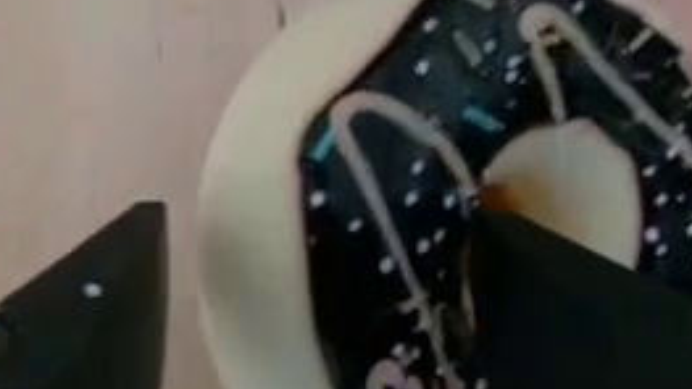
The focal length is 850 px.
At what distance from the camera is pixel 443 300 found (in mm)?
104

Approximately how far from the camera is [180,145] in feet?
0.524

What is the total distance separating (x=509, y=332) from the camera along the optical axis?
9.7 centimetres

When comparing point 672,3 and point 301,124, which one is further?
point 672,3

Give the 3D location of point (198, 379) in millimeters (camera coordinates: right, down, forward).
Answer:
(-27, 33, 155)

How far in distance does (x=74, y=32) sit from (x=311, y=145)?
0.271 feet

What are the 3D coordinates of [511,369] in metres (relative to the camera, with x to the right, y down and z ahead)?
(0.017, 0.019, 0.097)

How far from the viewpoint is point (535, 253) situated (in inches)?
3.63

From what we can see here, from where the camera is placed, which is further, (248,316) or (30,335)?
(248,316)

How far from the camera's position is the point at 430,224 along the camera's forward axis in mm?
103

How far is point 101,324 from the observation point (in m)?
0.074

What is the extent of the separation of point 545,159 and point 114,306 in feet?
0.195

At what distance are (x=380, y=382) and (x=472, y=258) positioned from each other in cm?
1.9

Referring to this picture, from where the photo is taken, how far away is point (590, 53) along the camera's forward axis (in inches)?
4.42

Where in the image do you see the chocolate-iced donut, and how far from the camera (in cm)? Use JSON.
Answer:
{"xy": [435, 240], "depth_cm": 10.3}

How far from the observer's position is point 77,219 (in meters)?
0.156

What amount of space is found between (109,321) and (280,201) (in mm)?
30

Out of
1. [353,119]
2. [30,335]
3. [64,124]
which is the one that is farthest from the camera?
[64,124]
